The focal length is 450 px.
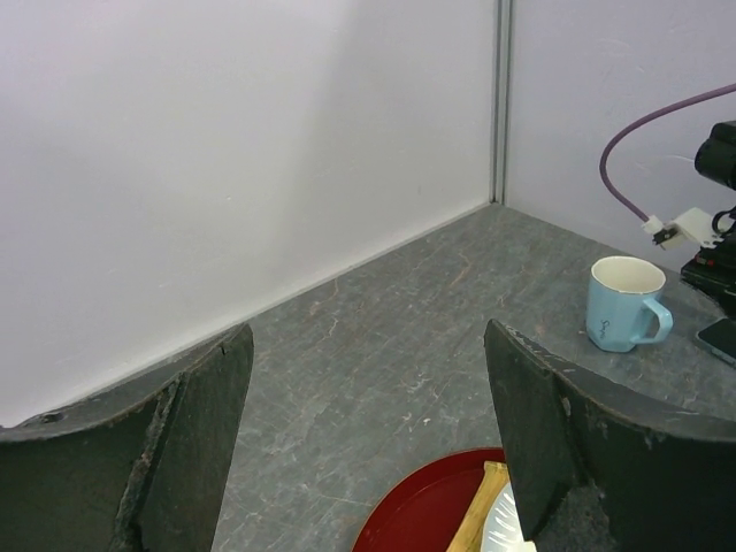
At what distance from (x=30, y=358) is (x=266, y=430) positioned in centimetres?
35.8

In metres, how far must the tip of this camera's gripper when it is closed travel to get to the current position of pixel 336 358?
0.520

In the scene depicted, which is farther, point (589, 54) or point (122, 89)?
point (589, 54)

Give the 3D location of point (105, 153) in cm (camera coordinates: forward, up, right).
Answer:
(57.5, 16.0, -34.7)

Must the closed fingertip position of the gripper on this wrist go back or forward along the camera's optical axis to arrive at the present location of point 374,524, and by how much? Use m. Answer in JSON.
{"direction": "forward", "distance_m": 0.285}

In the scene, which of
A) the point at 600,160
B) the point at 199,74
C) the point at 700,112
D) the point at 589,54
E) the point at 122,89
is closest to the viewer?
the point at 122,89

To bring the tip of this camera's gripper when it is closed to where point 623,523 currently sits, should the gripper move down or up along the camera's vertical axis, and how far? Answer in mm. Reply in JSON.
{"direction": "down", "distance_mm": 20}

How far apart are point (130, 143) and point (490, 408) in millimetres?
574

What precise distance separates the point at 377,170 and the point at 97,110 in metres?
0.449

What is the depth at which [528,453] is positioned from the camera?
0.357 ft

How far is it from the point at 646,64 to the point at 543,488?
78.8cm

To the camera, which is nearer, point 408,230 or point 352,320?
point 352,320

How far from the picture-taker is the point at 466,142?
931 mm

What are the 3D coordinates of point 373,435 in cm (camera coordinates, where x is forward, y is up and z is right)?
(54.1, -18.9, -0.2)

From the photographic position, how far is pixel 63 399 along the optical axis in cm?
67.5

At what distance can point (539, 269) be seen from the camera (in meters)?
0.778

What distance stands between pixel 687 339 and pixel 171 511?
695mm

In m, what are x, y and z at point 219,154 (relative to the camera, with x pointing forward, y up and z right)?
(0.658, 0.181, -0.228)

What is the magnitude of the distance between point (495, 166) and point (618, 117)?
289 millimetres

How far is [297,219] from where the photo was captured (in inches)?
30.60

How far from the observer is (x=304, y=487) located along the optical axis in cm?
49.6

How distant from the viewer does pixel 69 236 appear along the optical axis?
0.589 metres

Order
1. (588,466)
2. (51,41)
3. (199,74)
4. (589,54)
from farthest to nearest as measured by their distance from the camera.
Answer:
(589,54) > (199,74) > (51,41) > (588,466)

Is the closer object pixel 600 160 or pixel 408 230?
pixel 600 160

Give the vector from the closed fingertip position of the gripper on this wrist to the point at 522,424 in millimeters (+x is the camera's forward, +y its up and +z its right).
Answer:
(-37, -18, 39)

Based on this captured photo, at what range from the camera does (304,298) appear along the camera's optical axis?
78.8cm

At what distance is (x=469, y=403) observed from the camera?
56.4 centimetres
